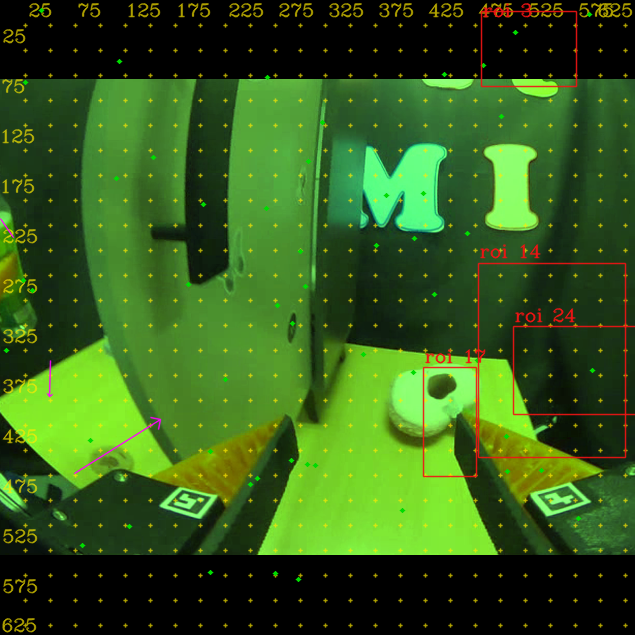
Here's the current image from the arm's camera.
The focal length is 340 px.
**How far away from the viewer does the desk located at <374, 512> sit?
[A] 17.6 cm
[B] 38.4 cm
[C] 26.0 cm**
B

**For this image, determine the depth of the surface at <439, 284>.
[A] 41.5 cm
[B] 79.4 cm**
B

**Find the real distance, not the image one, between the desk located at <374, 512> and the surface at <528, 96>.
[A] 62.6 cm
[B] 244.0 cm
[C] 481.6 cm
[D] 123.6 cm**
D

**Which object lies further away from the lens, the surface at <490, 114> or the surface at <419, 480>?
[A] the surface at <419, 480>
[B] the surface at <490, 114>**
B

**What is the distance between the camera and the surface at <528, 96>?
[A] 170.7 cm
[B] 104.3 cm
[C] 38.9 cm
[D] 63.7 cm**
D

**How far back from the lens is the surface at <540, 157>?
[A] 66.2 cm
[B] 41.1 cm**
A

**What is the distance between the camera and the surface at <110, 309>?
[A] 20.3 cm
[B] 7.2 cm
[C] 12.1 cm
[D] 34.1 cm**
C

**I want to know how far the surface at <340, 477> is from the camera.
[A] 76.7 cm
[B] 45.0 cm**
B

